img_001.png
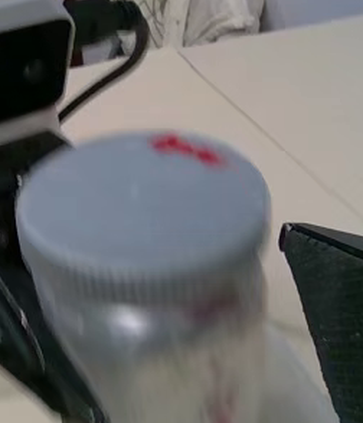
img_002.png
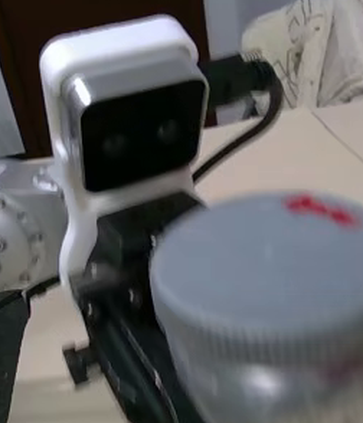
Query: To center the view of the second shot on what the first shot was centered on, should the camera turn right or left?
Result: Right.
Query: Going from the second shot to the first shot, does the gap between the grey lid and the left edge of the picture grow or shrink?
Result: Shrink.
